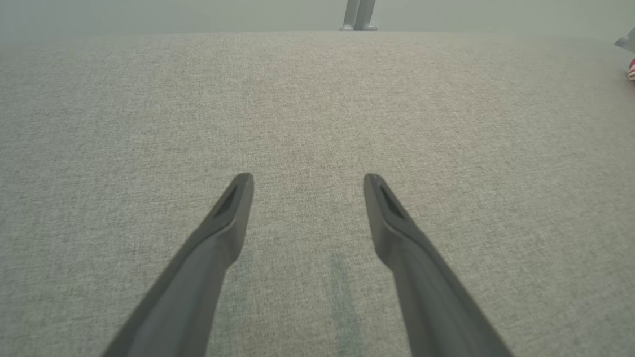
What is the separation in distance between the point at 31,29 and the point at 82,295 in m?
0.613

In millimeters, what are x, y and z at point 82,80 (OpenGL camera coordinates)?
(-189, 79, -203)

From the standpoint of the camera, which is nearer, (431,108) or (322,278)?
(322,278)

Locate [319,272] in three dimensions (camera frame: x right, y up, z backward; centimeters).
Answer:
(0.1, -4.7, -14.0)

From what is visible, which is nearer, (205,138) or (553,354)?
(553,354)

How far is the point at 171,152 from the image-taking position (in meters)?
0.170

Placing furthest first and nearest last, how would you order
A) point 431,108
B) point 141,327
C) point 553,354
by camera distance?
point 431,108
point 553,354
point 141,327

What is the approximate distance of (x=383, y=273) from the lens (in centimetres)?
14.5

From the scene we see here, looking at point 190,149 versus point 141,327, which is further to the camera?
point 190,149

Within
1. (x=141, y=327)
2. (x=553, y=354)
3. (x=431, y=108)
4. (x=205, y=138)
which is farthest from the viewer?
(x=431, y=108)

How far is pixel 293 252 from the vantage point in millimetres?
143

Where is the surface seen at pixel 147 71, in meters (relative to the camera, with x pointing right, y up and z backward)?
(-0.144, 0.090, -0.219)

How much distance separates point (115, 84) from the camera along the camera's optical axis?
0.670 feet

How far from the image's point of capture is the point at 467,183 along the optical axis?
0.188 metres

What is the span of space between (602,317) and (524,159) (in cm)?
10.7

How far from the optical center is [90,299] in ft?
0.384

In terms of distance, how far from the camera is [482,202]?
0.592 feet

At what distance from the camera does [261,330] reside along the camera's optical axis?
0.400 feet

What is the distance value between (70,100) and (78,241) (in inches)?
4.91

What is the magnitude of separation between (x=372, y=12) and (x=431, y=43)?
369mm

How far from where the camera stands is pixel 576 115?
262 millimetres

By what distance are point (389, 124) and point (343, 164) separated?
0.059m

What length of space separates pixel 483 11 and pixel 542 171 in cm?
67.7
